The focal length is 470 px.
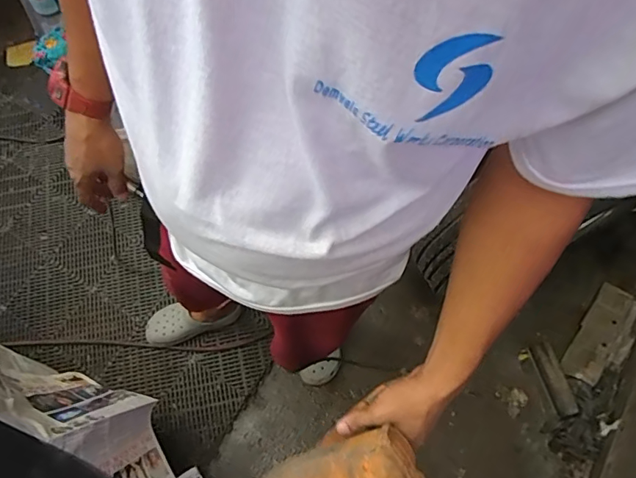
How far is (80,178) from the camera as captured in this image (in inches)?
23.63

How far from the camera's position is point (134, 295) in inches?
55.72

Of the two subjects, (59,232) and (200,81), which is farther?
(59,232)

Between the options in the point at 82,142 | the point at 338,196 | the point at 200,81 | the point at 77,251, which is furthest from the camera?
the point at 77,251

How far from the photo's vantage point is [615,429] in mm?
1235

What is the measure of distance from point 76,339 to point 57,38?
0.90m

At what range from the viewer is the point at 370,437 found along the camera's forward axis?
1.576 feet

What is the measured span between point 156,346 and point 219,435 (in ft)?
1.04

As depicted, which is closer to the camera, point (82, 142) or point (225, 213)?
point (225, 213)

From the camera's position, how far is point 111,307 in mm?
1399

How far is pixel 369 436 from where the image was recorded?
481 millimetres

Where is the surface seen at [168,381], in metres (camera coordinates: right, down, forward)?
(-0.439, 0.416, 1.309)

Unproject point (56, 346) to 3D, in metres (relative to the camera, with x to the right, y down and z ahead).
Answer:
(-0.790, 0.324, 1.334)

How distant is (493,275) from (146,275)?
1228 mm

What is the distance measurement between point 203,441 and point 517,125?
1223 mm

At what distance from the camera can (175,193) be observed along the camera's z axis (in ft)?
1.23

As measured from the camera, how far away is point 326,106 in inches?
10.89

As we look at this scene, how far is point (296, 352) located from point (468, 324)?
0.38m

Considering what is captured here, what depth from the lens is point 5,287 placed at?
4.648 ft

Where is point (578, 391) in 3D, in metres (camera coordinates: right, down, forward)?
(0.707, 0.420, 1.295)

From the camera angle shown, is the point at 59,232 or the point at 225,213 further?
the point at 59,232

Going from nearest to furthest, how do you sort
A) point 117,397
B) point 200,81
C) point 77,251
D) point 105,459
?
1. point 200,81
2. point 105,459
3. point 117,397
4. point 77,251

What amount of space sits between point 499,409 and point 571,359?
24.6cm
